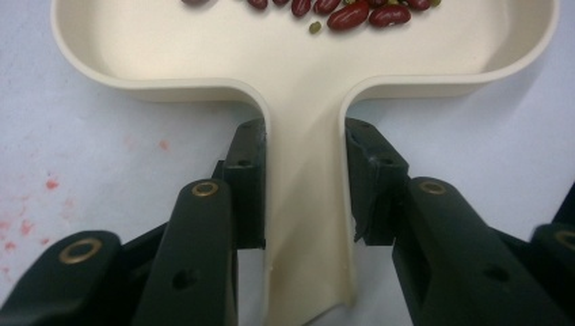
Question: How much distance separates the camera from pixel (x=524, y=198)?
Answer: Roughly 10.6 cm.

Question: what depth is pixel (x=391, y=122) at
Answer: Roughly 11.0 cm.

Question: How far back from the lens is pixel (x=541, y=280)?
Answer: Roughly 4.8 cm.

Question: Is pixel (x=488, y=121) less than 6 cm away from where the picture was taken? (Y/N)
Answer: N.

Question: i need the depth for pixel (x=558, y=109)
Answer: Roughly 11.1 cm.

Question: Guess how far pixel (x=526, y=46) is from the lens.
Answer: Roughly 9.4 cm.

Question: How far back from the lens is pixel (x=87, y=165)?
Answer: Roughly 11.3 cm.

